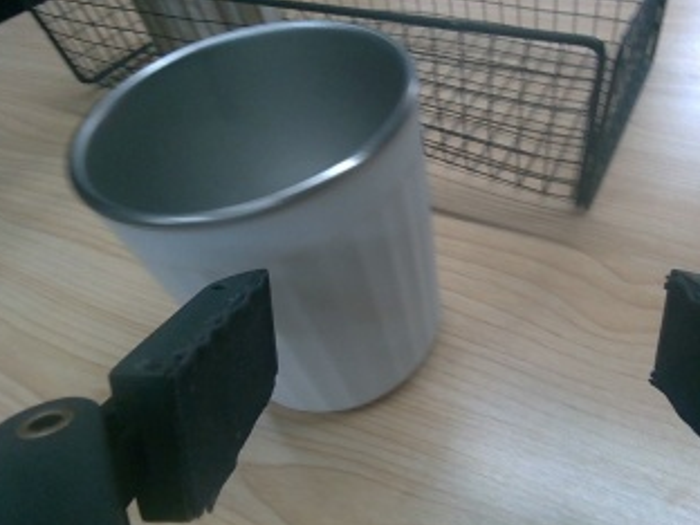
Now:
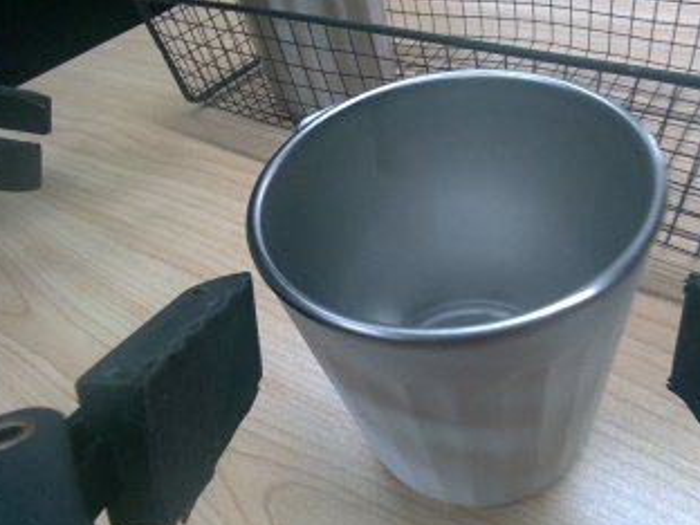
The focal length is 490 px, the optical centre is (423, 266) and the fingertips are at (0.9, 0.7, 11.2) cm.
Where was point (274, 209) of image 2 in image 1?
[106, 150]
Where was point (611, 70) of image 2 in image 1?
[437, 25]
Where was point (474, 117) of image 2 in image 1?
[298, 65]
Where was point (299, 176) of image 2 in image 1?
[136, 120]
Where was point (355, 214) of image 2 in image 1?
[205, 159]
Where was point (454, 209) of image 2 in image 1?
[283, 151]
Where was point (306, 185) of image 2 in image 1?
[145, 129]
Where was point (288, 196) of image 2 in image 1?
[124, 138]
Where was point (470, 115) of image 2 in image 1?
[294, 63]
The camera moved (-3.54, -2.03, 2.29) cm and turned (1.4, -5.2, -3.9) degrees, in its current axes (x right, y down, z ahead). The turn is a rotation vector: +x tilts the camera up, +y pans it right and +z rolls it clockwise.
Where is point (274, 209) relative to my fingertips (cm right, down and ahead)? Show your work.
Same point in image 1: (106, 150)
Lens distortion: small
With the camera's turn undone = (106, 150) rotated by (-1.4, 5.2, 3.9) degrees = (175, 150)
Shift in x = 175 − 274 = -99 px
Pixels from centre = 175 − 423 = -248 px
Depth = (focal length × move right − pixels from centre × move ahead) / shift = (490 × (-3.54) − (-248) × 2.29) / (-99) = (-1734.6 − (-567.92)) / (-99) = -1166.68 / (-99) = 11.8 cm
Right of the camera = (x − centre x) × depth / focal length = (274 − 423) × 11.8 / 490 = -3.6 cm
Down from the camera = (y − centre y) × depth / focal length = (209 − 266) × 11.8 / 490 = -1.4 cm
Offset = (right, down, depth) − fingertips = (-3.6, -1.4, 11.8) − (0.9, 0.7, 11.2) = (-4.5, -2.1, 0.6) cm
Between the fingers? maybe
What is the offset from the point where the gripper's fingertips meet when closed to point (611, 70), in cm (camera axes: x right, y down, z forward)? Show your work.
Same point in image 1: (437, 25)
Lens distortion: small
With the camera's turn undone = (437, 25) rotated by (-1.4, 5.2, 3.9) degrees = (497, 41)
Shift in x = 497 − 611 = -114 px
Pixels from centre = 497 − 423 = 74 px
Depth = (focal length × move right − pixels from centre × move ahead) / shift = (490 × (-3.54) − 74 × 2.29) / (-114) = (-1734.6 − 169.46) / (-114) = -1904.06 / (-114) = 16.7 cm
Right of the camera = (x − centre x) × depth / focal length = (611 − 423) × 16.7 / 490 = 6.4 cm
Down from the camera = (y − centre y) × depth / focal length = (70 − 266) × 16.7 / 490 = -6.7 cm
Offset = (right, down, depth) − fingertips = (6.4, -6.7, 16.7) − (0.9, 0.7, 11.2) = (5.5, -7.4, 5.5) cm
Between the fingers? no
